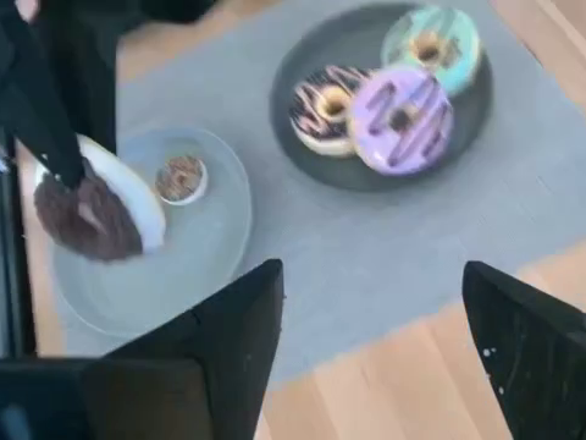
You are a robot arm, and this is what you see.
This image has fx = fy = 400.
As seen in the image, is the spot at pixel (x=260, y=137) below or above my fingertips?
Above.
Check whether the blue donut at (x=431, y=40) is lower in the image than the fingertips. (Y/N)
N.
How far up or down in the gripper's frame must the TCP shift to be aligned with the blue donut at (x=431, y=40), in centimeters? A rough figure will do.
8 up
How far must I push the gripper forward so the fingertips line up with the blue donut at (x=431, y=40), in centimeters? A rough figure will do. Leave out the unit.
27
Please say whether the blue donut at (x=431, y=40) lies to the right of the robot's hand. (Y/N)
Y.
